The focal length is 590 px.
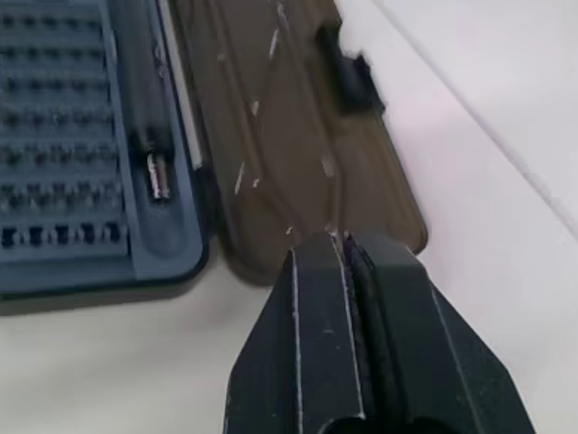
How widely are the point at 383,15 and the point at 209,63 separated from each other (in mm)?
129

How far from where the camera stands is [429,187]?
0.279 meters

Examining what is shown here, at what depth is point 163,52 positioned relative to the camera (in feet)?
0.818

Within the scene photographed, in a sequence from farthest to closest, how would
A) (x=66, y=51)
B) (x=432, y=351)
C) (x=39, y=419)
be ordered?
(x=66, y=51) → (x=39, y=419) → (x=432, y=351)

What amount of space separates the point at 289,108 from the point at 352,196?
5.2 cm

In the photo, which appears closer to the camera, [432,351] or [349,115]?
[432,351]

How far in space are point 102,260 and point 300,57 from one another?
153 mm

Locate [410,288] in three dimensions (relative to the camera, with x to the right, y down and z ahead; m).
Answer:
(0.015, 0.009, 0.073)

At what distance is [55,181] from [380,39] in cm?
20.7

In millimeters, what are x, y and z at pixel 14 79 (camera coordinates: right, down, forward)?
(-104, -52, 216)

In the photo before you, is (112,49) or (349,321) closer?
(349,321)

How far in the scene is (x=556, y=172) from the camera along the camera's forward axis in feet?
1.039

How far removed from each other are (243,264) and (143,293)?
37 mm

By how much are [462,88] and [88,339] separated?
24.2cm

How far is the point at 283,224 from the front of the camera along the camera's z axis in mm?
228

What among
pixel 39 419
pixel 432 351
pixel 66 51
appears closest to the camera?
pixel 432 351

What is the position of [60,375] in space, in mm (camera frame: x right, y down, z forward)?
(-71, 50, 180)

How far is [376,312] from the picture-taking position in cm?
7.1

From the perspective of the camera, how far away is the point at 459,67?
341 millimetres

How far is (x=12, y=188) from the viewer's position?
0.195m

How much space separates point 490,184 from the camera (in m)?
0.295

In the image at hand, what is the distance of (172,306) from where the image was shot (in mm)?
204

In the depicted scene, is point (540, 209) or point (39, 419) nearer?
point (39, 419)
